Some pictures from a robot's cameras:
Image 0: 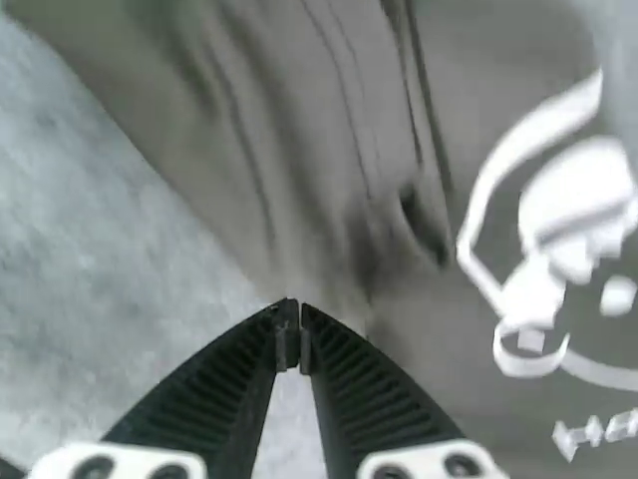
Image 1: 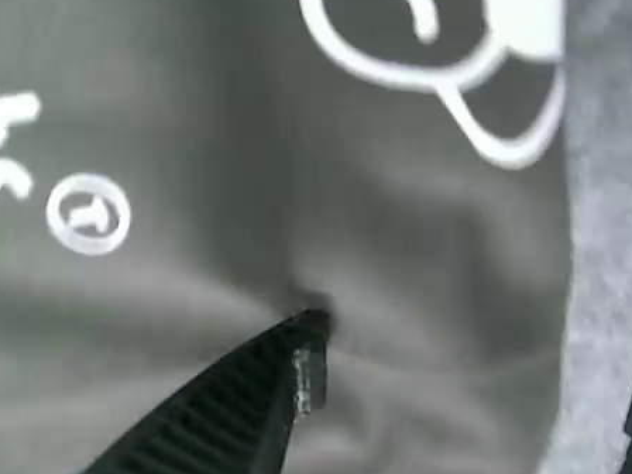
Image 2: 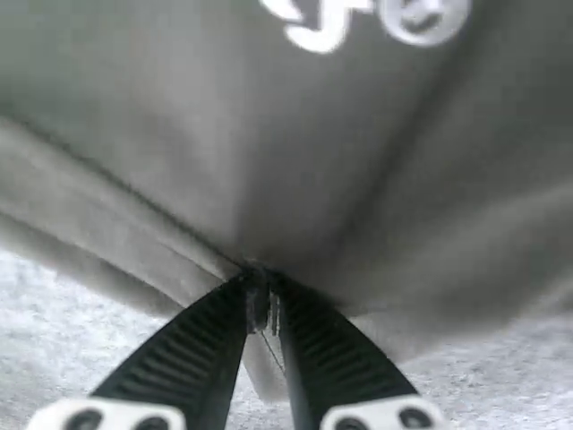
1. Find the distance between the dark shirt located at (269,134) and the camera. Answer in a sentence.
It's 10.5 centimeters away.
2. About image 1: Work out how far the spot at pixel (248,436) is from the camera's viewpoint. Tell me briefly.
Looks like 9.8 centimeters.
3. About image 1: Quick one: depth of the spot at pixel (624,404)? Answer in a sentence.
I'd estimate 17.8 centimeters.
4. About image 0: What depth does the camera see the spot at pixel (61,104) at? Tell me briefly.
13.8 centimeters.
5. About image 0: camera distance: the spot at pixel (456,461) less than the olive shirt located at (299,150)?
yes
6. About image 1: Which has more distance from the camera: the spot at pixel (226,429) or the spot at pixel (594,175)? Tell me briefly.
The spot at pixel (594,175), by depth.
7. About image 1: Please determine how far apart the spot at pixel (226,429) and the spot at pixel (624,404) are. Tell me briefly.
Looks like 13.0 centimeters.
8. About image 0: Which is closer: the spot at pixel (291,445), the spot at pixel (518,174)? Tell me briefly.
Going with the spot at pixel (518,174).
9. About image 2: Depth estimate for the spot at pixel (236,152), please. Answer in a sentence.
I'd estimate 10.9 centimeters.
